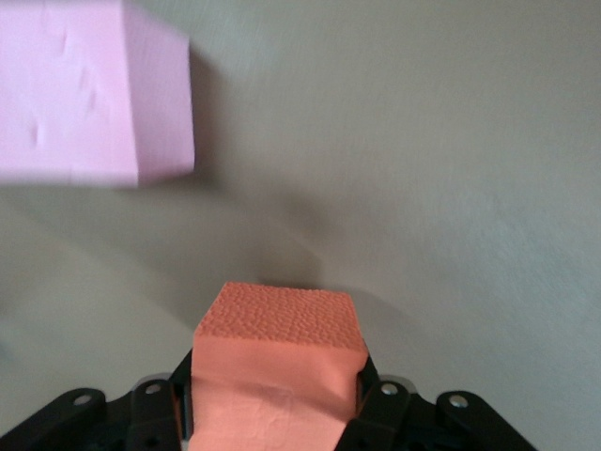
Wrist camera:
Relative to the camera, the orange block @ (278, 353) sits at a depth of 12 cm.
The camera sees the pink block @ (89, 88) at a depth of 13 cm.
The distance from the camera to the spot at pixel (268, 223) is 19 cm.
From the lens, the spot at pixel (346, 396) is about 12 cm away.
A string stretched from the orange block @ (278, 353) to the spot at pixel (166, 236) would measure 11 cm.
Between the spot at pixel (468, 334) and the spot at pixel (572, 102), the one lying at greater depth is the spot at pixel (468, 334).
